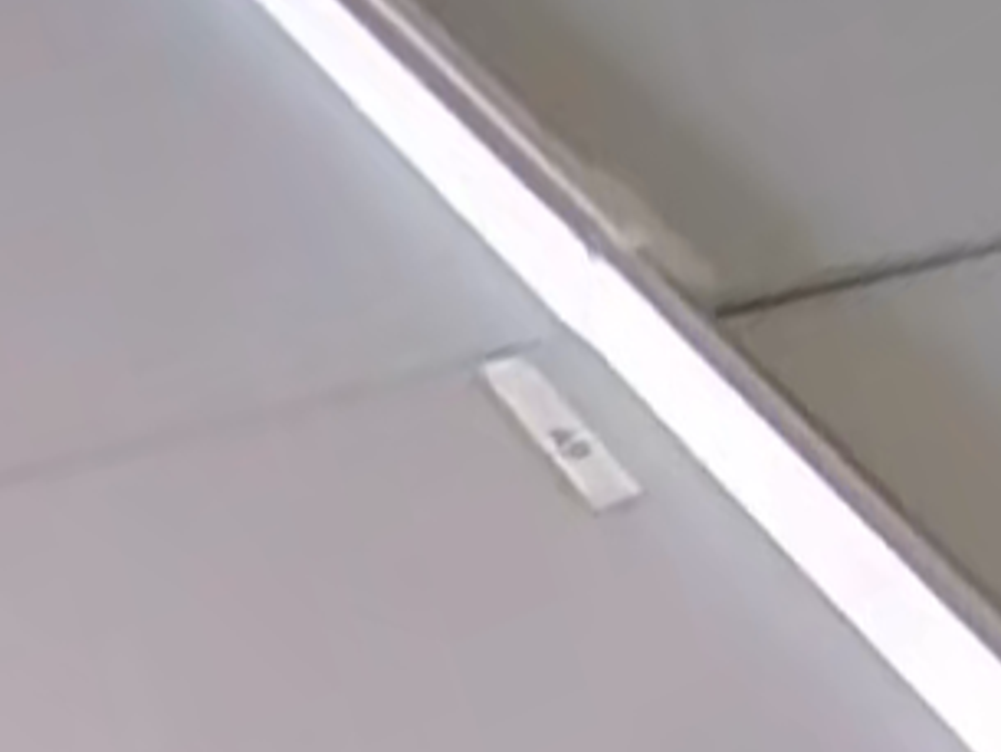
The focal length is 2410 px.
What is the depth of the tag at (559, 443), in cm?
98.4
